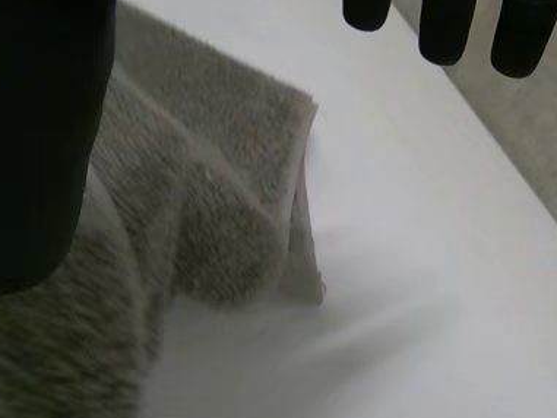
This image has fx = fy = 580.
Need depth of point x=446, y=110 from the camera.
=> about 0.557 m
Which one is more distant from the lens: point x=410, y=376 or point x=464, y=18?
=> point x=410, y=376
the depth at point x=414, y=132?
=> about 0.481 m
the camera and point x=465, y=152 more than 0.96 m apart? Yes or no?
=> no
